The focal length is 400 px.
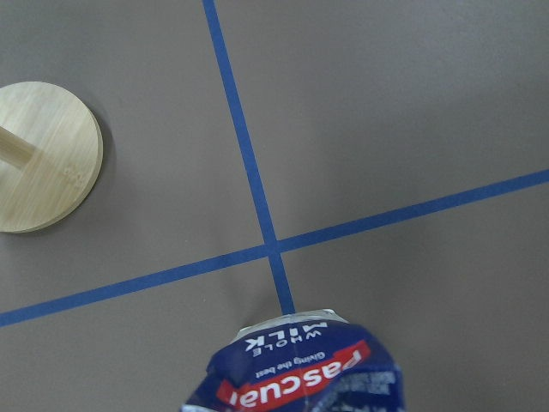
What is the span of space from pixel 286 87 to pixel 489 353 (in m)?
0.261

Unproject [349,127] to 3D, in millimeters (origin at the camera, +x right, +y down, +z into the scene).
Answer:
(62, -67, 331)

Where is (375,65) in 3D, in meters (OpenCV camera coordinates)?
(0.086, -0.122, 0.342)

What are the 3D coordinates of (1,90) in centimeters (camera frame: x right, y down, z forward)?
(-23.0, -9.9, 33.3)

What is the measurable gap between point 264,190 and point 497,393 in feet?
0.747

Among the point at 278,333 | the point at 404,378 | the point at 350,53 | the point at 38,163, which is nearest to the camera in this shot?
the point at 278,333

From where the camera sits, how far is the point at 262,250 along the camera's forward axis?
0.313 meters

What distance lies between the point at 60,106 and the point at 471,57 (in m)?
0.348

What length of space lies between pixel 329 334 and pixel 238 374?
4.1cm

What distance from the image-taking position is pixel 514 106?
0.331m

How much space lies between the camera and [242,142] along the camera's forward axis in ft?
1.086

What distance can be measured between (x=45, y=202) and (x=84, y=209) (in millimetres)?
28

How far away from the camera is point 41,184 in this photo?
315 millimetres

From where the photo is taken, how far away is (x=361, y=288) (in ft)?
0.999

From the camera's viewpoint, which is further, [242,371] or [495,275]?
[495,275]

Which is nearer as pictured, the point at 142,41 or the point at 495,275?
the point at 495,275

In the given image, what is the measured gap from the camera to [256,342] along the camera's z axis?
0.176 meters

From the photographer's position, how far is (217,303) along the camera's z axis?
30.5cm

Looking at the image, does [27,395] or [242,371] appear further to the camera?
[27,395]

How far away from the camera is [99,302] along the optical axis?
30.8 centimetres

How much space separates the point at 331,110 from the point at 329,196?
0.075m

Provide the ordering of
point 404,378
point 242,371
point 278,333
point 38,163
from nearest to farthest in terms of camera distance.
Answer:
point 242,371, point 278,333, point 404,378, point 38,163

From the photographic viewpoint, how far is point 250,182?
32.4 cm
